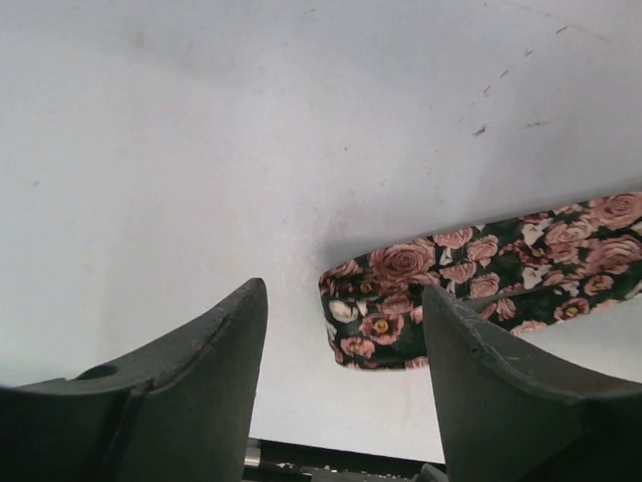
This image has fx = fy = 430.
Q1. Report the depth value at the surface at <549, 146>. Use centimeters. Number only.
A1. 23.2

Q2. From this vantage point, how far off is the surface at <529, 148> (centimeters)? Number only.
A2. 23.2

Q3. Estimate depth: the surface at <441, 333>. Use centimeters. Number only.
A3. 11.5

